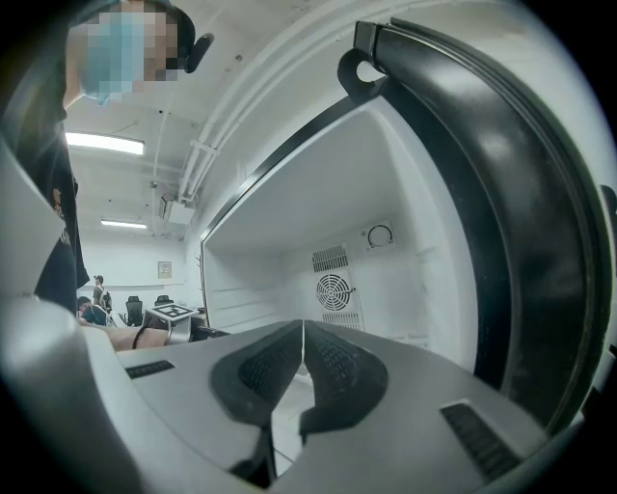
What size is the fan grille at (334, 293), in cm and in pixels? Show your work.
Real span ≈ 8.2 cm
Endpoints: (334, 274), (334, 311)
Span in the image = 311 - 274 = 37 px
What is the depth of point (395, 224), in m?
0.239
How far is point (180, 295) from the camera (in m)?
3.216
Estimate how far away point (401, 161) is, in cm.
8.4
